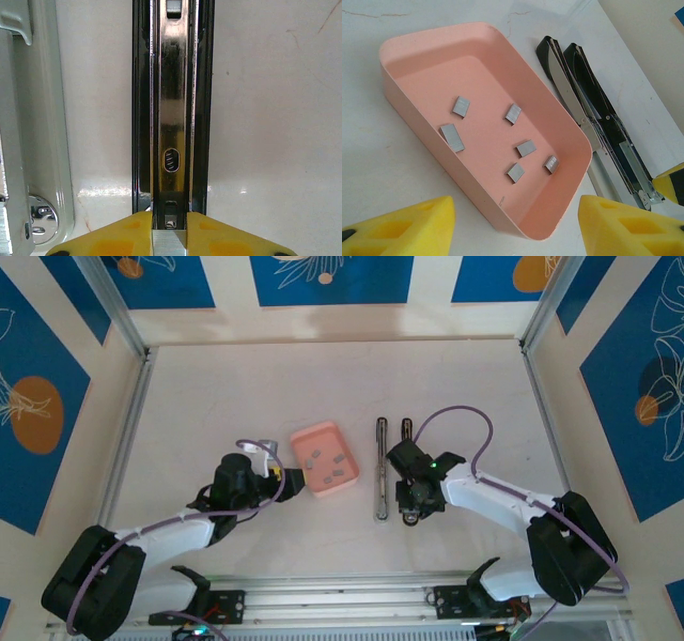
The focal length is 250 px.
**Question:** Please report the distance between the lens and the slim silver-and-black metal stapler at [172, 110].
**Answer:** The depth is 9.6 cm.

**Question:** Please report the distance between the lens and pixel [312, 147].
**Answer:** The depth is 11.8 cm.

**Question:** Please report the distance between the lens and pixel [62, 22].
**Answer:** The depth is 10.9 cm.

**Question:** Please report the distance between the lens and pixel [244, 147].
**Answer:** The depth is 11.9 cm.

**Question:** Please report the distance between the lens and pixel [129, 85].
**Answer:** The depth is 11.4 cm.

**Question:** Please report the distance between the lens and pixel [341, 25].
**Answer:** The depth is 10.7 cm.

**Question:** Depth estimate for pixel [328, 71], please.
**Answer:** 11.1 cm from the camera.

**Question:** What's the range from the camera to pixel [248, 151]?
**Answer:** 11.9 cm, roughly.

